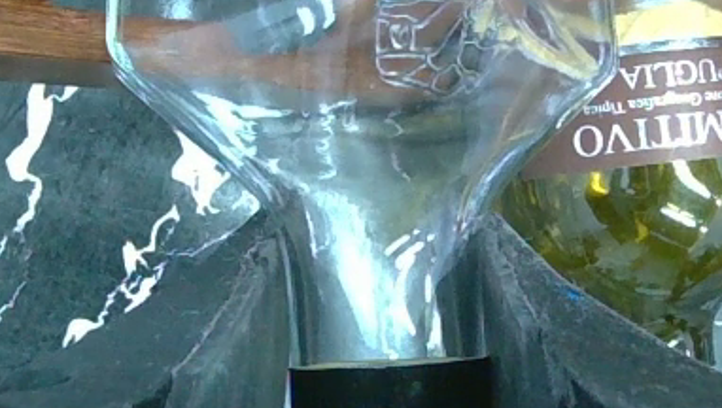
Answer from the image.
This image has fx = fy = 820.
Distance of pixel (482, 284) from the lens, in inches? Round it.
roughly 5 in

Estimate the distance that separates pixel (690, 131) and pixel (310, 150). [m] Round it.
roughly 0.11 m

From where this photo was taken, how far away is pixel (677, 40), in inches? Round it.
roughly 7 in

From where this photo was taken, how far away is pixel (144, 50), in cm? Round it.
roughly 12 cm

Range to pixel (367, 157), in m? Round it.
roughly 0.12 m

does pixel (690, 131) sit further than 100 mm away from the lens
yes

